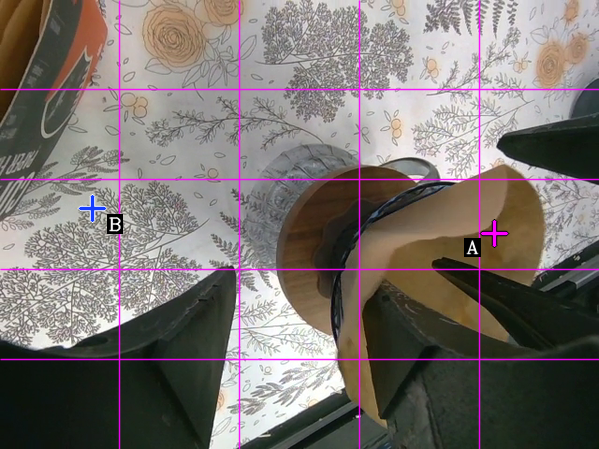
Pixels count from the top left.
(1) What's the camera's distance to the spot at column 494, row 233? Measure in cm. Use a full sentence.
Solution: Looking through the camera, the spot at column 494, row 233 is about 14.6 centimeters away.
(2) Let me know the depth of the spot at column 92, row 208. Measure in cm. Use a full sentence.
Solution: Looking through the camera, the spot at column 92, row 208 is about 24.3 centimeters away.
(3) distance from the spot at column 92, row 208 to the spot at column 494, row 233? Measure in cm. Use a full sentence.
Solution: A straight line from the spot at column 92, row 208 to the spot at column 494, row 233 would be 23.9 centimeters long.
